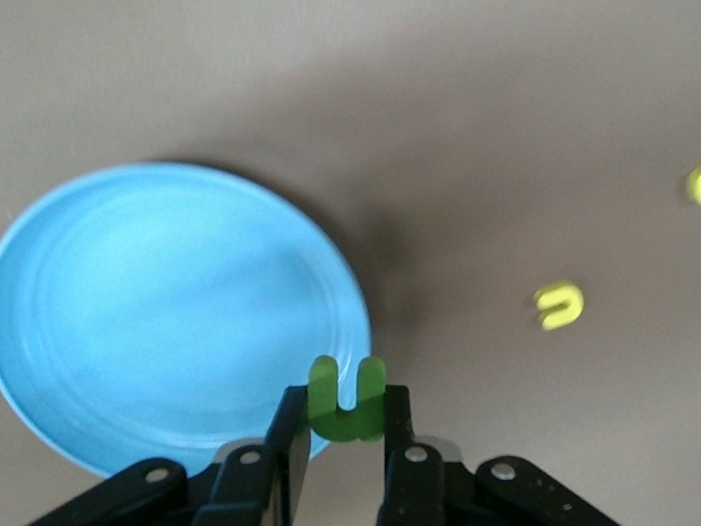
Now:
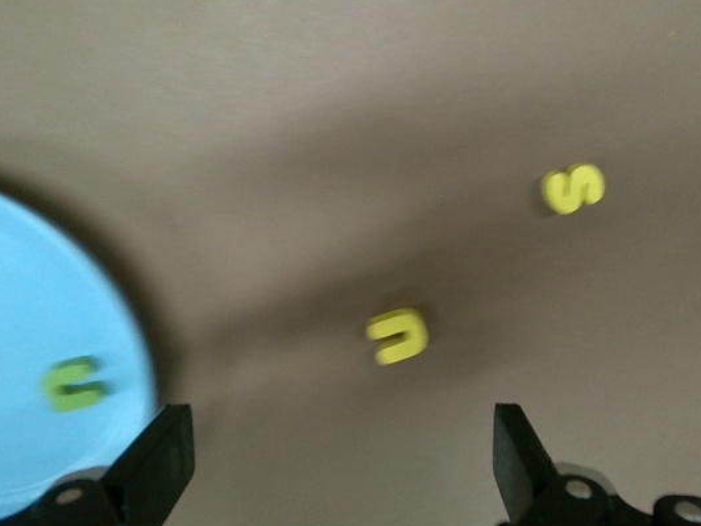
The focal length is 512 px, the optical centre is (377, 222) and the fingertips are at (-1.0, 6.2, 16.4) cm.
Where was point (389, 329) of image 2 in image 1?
[553, 300]
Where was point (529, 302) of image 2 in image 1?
[666, 280]
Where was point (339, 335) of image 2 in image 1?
[513, 302]
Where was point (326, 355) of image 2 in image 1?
[499, 319]
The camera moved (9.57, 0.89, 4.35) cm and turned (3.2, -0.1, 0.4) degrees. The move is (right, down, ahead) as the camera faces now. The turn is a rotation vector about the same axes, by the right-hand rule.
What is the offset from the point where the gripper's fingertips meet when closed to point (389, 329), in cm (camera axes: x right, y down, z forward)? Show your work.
Same point in image 1: (553, 300)
Lens distortion: small
With the camera's turn undone = (553, 300) rotated by (-3.2, 0.1, -0.4) degrees = (556, 328)
Disparity in x = 556 − 389 = 167 px
Pixels from centre = 556 − 377 = 179 px
Depth = (focal length × move right − pixels from centre × move ahead) ÷ disparity = (512 × 9.57 − 179 × 4.35) ÷ 167 = (4899.84 − 778.65) ÷ 167 = 4121.19 ÷ 167 = 24.7 cm
Right of the camera = (x − centre x) × depth ÷ focal length = (389 − 377) × 24.7 ÷ 512 = 0.6 cm
Down from the camera = (y − centre y) × depth ÷ focal length = (329 − 222) × 24.7 ÷ 512 = 5.2 cm
Offset = (right, down, depth) − fingertips = (0.6, 5.2, 24.7) − (-1.0, 6.2, 16.4) = (1.6, -1.0, 8.3) cm
If I closed now, would that point be between the fingertips? no
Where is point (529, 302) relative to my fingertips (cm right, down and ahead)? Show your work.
Same point in image 1: (666, 280)
Lens distortion: small
With the camera's turn undone = (666, 280) rotated by (-3.2, 0.1, -0.4) degrees = (670, 307)
Disparity in x = 670 − 529 = 141 px
Pixels from centre = 670 − 377 = 293 px
Depth = (focal length × move right − pixels from centre × move ahead) ÷ disparity = (512 × 9.57 − 293 × 4.35) ÷ 141 = (4899.84 − 1274.55) ÷ 141 = 3625.29 ÷ 141 = 25.7 cm
Right of the camera = (x − centre x) × depth ÷ focal length = (529 − 377) × 25.7 ÷ 512 = 7.6 cm
Down from the camera = (y − centre y) × depth ÷ focal length = (302 − 222) × 25.7 ÷ 512 = 4.0 cm
Offset = (right, down, depth) − fingertips = (7.6, 4.0, 25.7) − (-1.0, 6.2, 16.4) = (8.6, -2.2, 9.3) cm
If I closed now, would that point be between the fingertips? no
